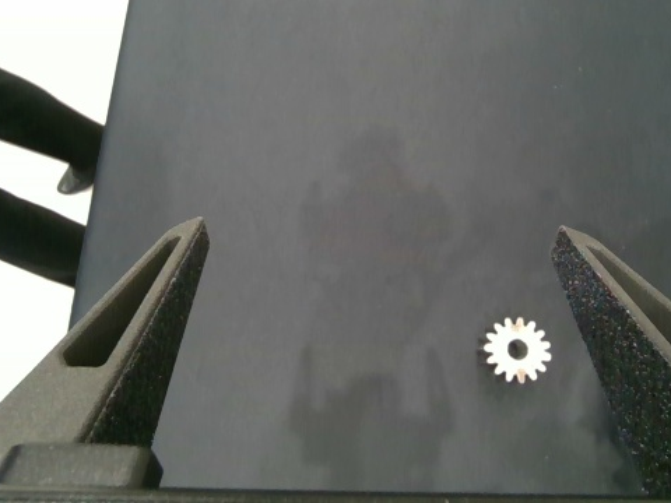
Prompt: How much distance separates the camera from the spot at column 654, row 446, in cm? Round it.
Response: 8 cm.

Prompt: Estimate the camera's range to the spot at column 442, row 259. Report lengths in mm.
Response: 408 mm.

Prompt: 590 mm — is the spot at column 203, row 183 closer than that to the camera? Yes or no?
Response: Yes.

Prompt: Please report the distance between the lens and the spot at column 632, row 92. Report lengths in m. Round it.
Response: 0.44 m.

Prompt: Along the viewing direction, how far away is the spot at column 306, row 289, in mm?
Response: 411 mm.

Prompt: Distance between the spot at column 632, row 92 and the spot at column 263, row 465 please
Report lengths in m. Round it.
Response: 0.49 m.

